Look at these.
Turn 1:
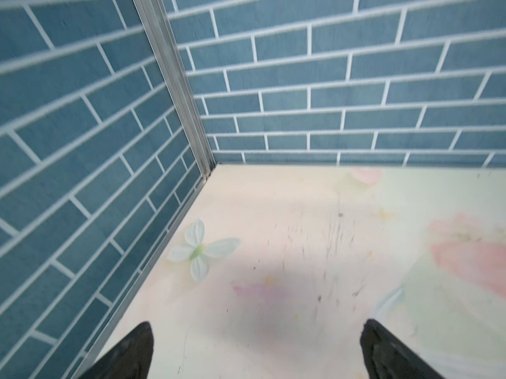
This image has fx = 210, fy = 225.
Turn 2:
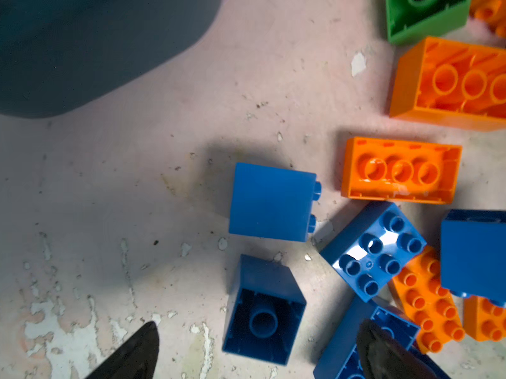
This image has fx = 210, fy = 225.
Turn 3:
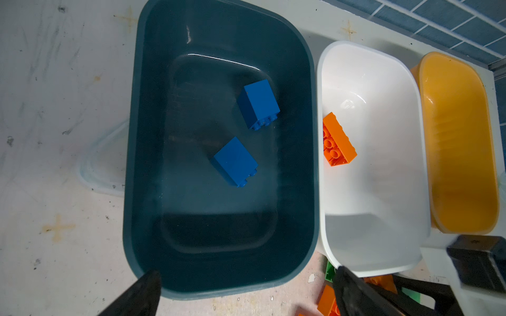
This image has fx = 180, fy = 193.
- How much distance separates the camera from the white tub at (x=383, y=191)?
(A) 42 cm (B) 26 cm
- B
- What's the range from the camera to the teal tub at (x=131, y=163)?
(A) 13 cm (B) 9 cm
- A
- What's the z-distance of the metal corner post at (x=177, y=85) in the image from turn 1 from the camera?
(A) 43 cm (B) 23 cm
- A
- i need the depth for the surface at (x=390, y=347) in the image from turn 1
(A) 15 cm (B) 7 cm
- B
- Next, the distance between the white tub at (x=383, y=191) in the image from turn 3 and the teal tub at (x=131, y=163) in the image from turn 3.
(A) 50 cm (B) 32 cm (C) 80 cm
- B
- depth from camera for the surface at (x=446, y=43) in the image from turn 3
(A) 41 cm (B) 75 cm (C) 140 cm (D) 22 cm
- A
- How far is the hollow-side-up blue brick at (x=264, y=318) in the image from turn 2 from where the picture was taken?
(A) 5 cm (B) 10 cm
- B
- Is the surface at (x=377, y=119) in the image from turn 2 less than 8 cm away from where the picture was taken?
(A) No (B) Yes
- A
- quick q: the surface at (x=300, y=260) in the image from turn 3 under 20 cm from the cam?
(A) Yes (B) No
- A
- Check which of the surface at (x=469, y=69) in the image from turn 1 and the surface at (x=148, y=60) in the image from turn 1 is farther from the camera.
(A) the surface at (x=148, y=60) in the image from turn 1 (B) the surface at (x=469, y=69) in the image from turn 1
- A
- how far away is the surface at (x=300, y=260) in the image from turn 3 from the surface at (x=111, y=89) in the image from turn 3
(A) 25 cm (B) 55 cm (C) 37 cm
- A
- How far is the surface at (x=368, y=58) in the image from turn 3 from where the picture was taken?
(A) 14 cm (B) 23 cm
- B
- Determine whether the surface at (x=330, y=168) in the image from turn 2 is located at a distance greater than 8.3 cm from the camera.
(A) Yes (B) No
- A
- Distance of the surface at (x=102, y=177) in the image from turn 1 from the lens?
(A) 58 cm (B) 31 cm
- B
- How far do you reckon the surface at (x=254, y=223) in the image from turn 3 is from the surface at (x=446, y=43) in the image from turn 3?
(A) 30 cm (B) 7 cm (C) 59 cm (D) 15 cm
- C
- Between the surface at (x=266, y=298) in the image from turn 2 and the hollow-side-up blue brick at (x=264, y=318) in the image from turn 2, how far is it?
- 1 cm
